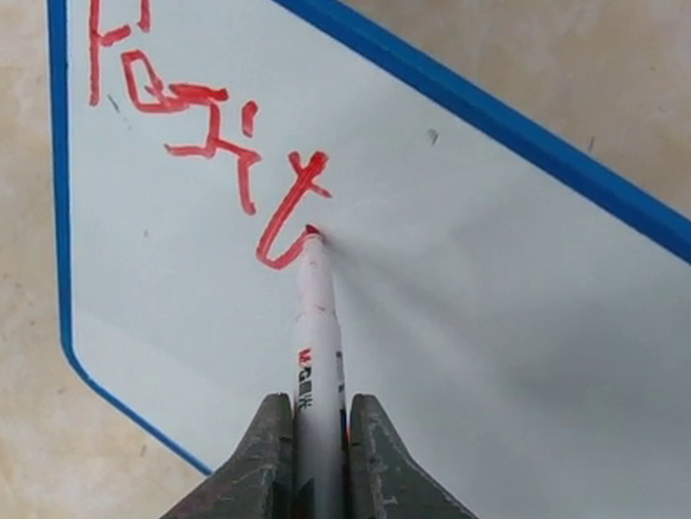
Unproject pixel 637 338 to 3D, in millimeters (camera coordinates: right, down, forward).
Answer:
(63, 17, 161)

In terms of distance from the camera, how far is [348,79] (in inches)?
6.06

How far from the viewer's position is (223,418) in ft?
0.873

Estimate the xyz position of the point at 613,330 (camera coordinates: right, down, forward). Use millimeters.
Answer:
(58, 15, 163)

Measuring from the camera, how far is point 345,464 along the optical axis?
11.0cm

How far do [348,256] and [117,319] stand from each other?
4.51 inches

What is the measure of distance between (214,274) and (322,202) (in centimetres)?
5.4

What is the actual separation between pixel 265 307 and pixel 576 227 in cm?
9.8

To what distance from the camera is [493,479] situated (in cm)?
21.4

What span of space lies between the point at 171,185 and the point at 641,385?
0.129 metres

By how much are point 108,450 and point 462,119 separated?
0.249 metres

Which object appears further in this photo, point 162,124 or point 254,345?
point 254,345

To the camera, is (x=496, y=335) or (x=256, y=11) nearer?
(x=256, y=11)

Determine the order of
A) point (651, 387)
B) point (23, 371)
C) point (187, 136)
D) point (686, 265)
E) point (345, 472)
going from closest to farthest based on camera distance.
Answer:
point (345, 472), point (686, 265), point (651, 387), point (187, 136), point (23, 371)

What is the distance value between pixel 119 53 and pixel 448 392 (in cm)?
12.0

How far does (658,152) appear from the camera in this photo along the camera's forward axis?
321 millimetres

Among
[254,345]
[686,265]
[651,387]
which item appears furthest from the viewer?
[254,345]

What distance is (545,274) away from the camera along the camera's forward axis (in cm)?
16.2

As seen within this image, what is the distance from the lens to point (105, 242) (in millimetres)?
240

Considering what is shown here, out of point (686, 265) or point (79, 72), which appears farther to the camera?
point (79, 72)

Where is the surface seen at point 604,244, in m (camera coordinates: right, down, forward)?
(0.052, -0.003, 0.151)

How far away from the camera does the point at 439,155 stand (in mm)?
156

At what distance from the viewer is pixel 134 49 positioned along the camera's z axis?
18.1cm
